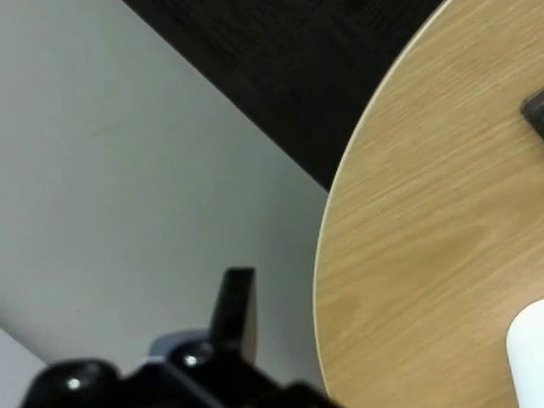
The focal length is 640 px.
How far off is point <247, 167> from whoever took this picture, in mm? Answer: About 1054 millimetres.
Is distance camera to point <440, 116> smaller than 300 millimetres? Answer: No.
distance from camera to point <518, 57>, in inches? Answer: About 18 inches.
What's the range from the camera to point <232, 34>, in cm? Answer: About 117 centimetres.
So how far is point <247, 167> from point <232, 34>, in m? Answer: About 0.27 metres.
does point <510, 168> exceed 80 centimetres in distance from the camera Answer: No.
